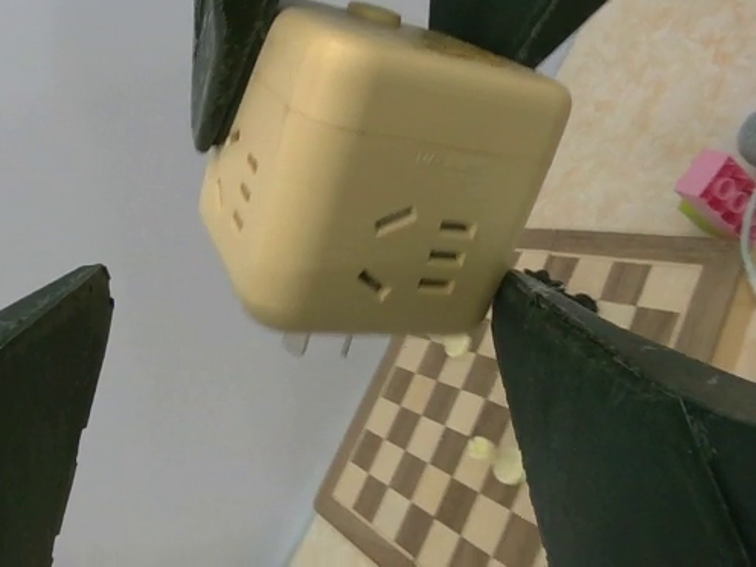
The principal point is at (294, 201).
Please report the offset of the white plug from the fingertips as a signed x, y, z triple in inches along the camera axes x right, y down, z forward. (0.6, -1.0, -1.4)
